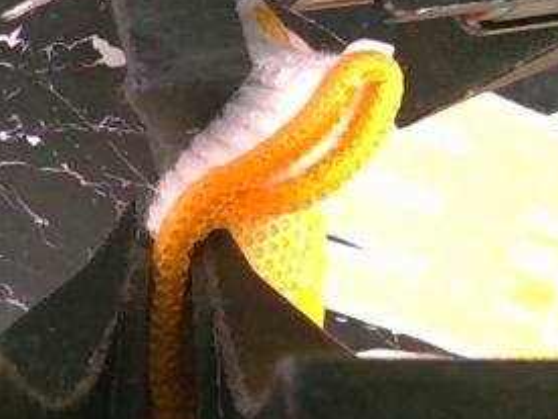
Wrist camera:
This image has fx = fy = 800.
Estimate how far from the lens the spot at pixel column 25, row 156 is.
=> Estimated at 43.6 cm.
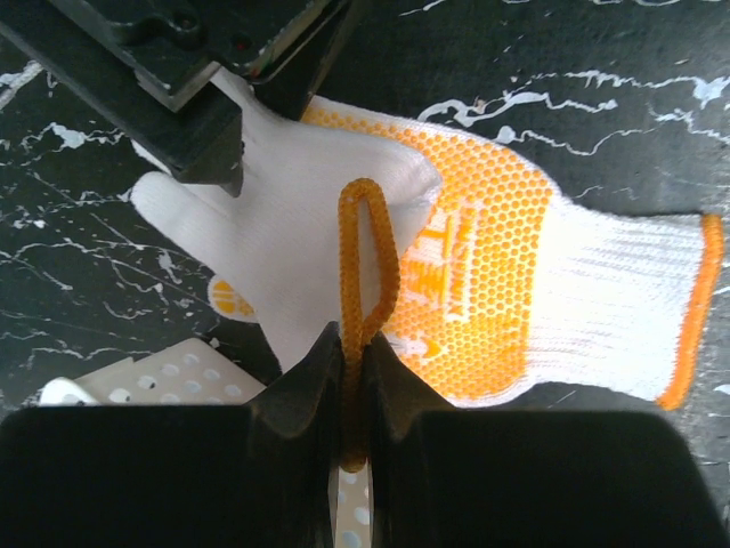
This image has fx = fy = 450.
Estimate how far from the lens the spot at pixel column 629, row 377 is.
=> Estimated at 17.7 cm.
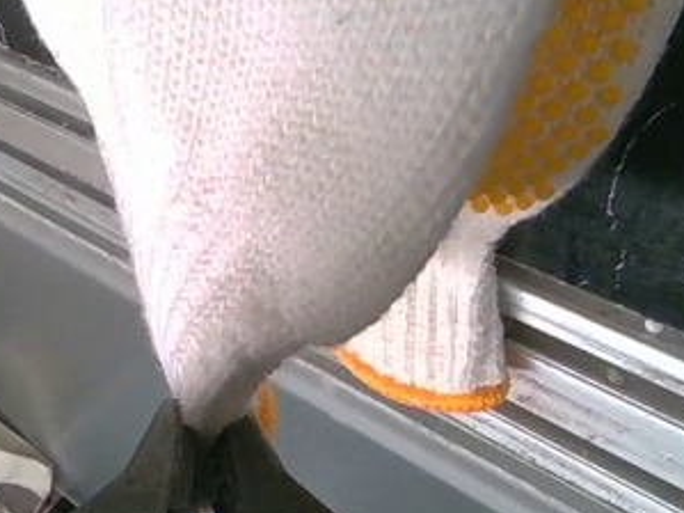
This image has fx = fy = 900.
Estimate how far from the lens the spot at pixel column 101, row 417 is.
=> Estimated at 46.5 cm.
